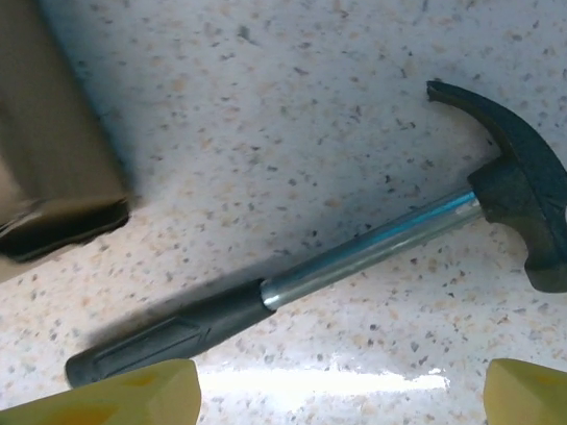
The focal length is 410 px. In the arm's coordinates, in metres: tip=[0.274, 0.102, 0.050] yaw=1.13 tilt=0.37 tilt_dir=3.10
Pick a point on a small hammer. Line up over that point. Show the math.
Small hammer: at (344, 249)
Where the gripper would land: (358, 321)
Gap right in the picture ≈ -0.003 m
Gap up in the picture ≈ 0.025 m
Picture right, in the arm's axes = (cos(yaw), sin(yaw)) = (cos(1.13), sin(1.13)) = (0.427, 0.904)
Picture up, in the arm's axes = (-sin(yaw), cos(yaw)) = (-0.904, 0.427)
Move = gap right · picture right + gap up · picture up = -0.003 · (0.427, 0.904) + 0.025 · (-0.904, 0.427) = (-0.024, 0.008) m
New position = tip + move = (0.274, 0.102) + (-0.024, 0.008) = (0.250, 0.110) m
Length of the move = √((-0.024)² + 0.008²) = 0.025 m
Lined up before moving (within 0.02 m)? 0.025 ≥ 0.02, so no
